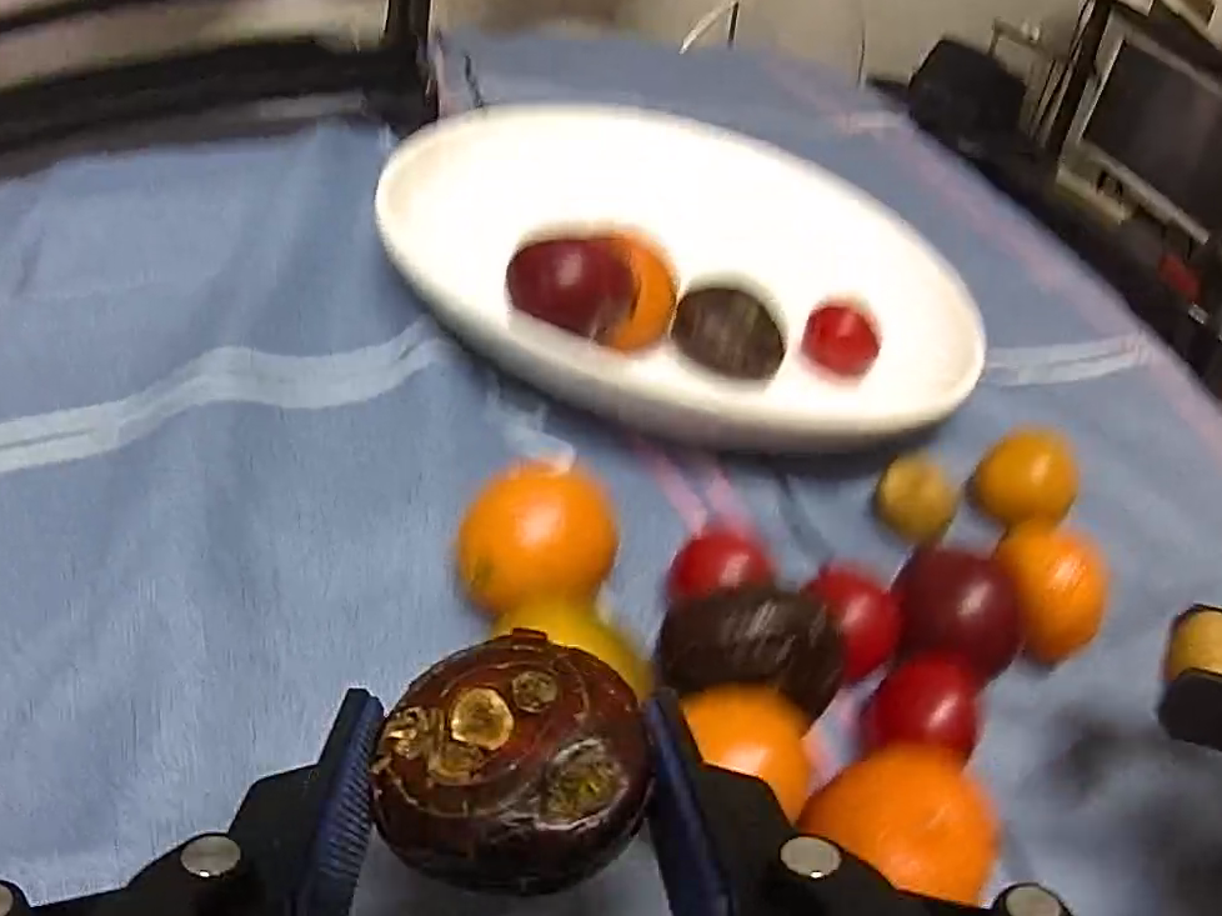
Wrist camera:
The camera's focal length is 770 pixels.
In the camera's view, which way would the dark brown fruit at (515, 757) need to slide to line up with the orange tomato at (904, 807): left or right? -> right
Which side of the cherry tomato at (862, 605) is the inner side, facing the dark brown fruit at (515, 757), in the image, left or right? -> left
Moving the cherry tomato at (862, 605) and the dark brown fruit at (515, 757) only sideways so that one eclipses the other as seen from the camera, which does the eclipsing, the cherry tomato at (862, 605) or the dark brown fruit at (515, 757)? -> the dark brown fruit
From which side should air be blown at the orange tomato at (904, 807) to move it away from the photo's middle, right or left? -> left
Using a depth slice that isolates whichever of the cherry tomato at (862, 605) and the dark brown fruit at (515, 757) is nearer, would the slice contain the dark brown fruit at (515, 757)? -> yes
